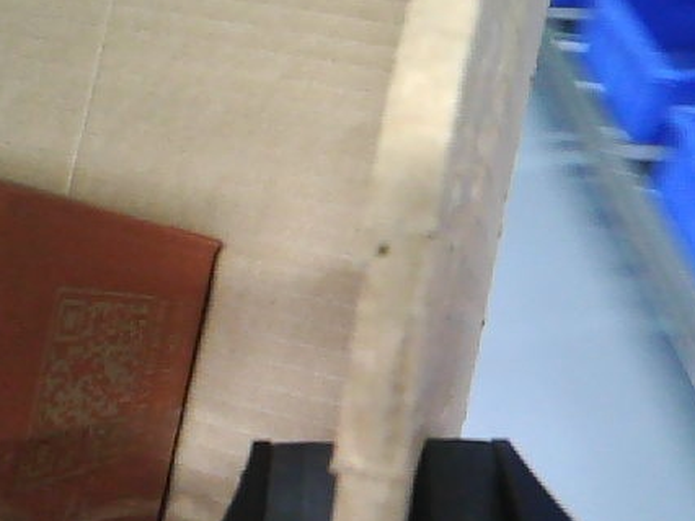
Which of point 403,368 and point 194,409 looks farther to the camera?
point 194,409

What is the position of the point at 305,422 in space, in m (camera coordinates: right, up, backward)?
(-0.013, -0.050, -0.251)

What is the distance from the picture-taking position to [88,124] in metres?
0.291

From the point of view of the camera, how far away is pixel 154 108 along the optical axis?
11.24 inches

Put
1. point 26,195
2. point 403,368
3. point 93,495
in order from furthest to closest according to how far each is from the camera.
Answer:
point 93,495 > point 26,195 > point 403,368

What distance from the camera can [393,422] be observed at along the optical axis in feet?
0.256

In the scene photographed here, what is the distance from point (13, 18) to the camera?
305mm

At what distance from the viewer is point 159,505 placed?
0.252 m

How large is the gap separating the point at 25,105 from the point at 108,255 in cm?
11.7

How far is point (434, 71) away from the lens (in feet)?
0.259

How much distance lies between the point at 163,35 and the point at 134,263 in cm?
10.6

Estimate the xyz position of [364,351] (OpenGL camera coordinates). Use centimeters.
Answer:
(0.2, -0.9, -7.6)

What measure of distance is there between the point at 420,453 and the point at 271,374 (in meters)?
0.172

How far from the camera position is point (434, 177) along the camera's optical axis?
0.076 m

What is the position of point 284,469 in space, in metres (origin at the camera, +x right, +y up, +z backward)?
(-0.008, -0.026, -0.099)

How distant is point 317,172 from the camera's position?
0.882 feet

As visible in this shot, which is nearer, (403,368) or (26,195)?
(403,368)

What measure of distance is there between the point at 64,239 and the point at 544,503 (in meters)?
0.141

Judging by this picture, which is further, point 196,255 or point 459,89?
point 196,255

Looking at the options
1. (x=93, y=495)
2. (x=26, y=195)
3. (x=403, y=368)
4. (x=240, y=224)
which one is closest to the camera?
(x=403, y=368)

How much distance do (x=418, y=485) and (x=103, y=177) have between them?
0.217 meters

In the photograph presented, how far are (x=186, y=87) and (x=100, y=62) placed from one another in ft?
0.122

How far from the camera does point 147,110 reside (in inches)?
11.27
